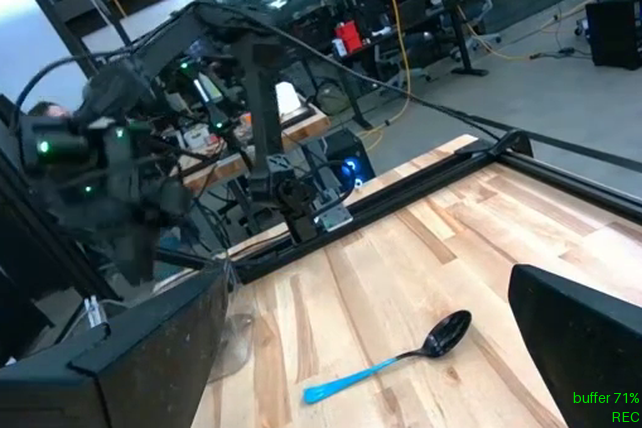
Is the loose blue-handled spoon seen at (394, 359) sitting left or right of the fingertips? right
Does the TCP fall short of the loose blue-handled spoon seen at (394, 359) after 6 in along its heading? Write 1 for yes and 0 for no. 1
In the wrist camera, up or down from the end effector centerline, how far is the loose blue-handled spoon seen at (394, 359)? down 9.6 in
